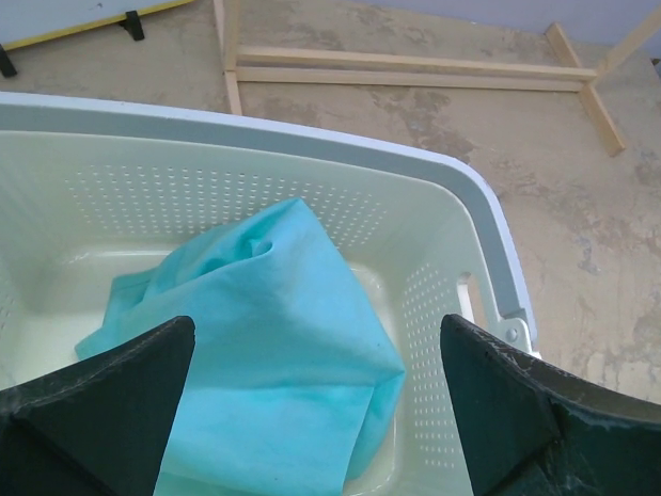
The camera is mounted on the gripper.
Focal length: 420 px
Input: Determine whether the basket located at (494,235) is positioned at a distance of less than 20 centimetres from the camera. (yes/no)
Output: no
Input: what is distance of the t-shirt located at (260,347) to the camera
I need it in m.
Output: 0.295
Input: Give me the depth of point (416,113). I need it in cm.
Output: 58.9
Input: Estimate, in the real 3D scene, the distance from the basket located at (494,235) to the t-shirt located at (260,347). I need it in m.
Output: 0.185
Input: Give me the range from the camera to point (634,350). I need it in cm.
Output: 52.0
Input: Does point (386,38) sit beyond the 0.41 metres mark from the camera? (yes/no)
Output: yes
